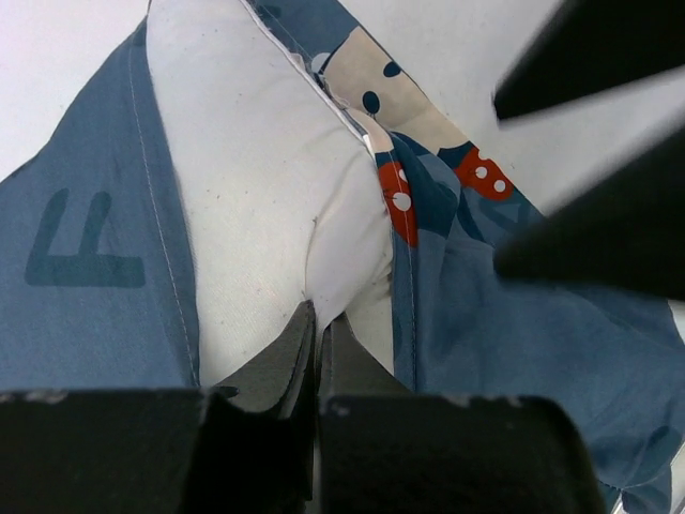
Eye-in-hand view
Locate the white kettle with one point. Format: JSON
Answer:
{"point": null}
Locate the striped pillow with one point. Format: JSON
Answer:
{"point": null}
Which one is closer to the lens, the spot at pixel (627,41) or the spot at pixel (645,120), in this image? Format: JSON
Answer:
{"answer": "spot at pixel (627,41)"}
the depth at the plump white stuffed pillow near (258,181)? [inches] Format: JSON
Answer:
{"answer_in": 7.5}
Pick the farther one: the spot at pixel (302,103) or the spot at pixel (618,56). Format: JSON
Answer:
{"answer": "spot at pixel (302,103)"}
